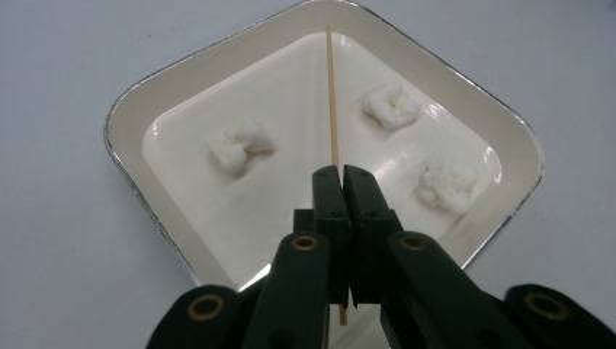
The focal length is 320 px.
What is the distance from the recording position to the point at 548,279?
12.8cm

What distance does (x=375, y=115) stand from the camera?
0.504ft

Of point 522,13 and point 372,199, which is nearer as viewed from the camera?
point 372,199

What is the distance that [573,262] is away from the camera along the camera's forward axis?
0.132m

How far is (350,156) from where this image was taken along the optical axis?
0.490 ft

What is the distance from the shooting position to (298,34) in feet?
0.600

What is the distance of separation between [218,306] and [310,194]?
0.279ft

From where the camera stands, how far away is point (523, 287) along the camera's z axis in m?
0.060

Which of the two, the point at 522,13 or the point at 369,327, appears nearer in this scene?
the point at 369,327

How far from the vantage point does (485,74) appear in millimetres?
184

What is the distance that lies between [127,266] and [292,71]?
0.123 m

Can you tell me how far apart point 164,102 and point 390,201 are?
0.117 meters

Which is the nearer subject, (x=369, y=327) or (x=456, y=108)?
(x=369, y=327)

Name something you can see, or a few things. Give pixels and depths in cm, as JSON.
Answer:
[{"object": "white square tray", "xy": [138, 109], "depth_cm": 14.5}, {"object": "thin wooden skewer", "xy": [333, 102], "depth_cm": 16.1}]

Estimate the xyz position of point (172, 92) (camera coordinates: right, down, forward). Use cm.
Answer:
(-6.7, -4.0, 15.4)

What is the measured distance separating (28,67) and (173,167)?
0.360 feet

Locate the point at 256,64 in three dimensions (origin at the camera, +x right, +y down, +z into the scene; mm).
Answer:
(-29, -61, 175)

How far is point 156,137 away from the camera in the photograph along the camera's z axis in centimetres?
15.0
